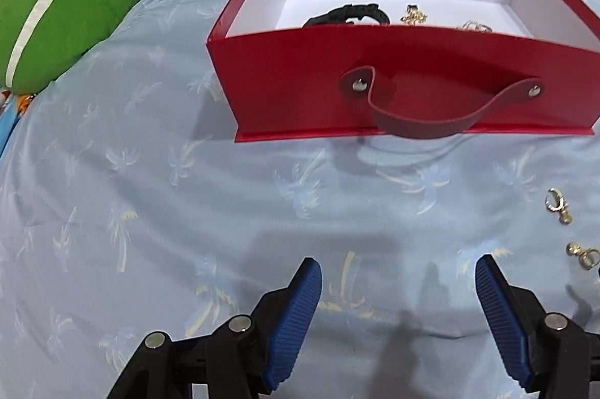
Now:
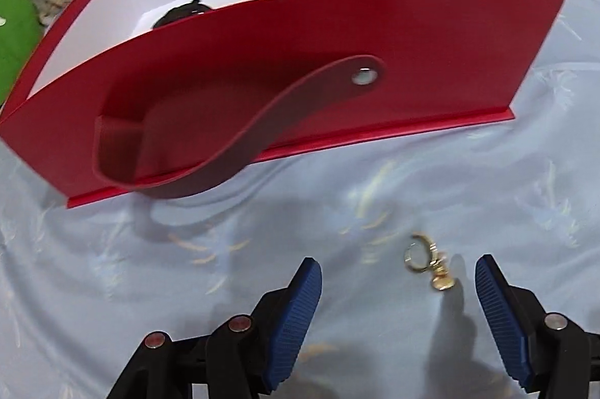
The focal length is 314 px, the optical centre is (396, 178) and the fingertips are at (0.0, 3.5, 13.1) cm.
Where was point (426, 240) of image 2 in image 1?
[556, 194]
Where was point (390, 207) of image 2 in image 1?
[535, 172]
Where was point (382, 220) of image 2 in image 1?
[532, 179]
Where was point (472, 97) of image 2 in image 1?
[574, 116]
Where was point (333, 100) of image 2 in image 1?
[509, 103]
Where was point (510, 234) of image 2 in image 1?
[596, 199]
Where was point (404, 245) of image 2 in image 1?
[545, 195]
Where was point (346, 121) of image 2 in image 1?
[509, 117]
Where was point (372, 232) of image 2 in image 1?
[527, 185]
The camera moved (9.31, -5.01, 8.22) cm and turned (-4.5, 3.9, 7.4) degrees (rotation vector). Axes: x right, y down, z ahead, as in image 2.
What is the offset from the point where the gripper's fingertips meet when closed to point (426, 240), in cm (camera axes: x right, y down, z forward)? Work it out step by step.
Same point in image 1: (556, 194)
Lens distortion: too large to triangulate
Estimated depth ≈ 14.8 cm
Right of the camera = (x - centre x) × depth / focal length = (426 - 396) × 14.8 / 314 = 1.4 cm
Down from the camera = (y - centre y) × depth / focal length = (240 - 178) × 14.8 / 314 = 2.9 cm
From the fingertips = (right, down, depth) - fingertips = (1.4, 2.9, 14.8) - (0.0, 3.5, 13.1) = (1.4, -0.6, 1.7) cm
Between the fingers? no
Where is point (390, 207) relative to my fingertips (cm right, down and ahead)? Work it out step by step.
Same point in image 1: (535, 172)
Lens distortion: too large to triangulate
Estimated depth ≈ 15.5 cm
Right of the camera = (x - centre x) × depth / focal length = (390 - 396) × 15.5 / 314 = -0.3 cm
Down from the camera = (y - centre y) × depth / focal length = (207 - 178) × 15.5 / 314 = 1.4 cm
From the fingertips = (right, down, depth) - fingertips = (-0.3, 1.4, 15.5) - (0.0, 3.5, 13.1) = (-0.3, -2.1, 2.4) cm
Between the fingers? no
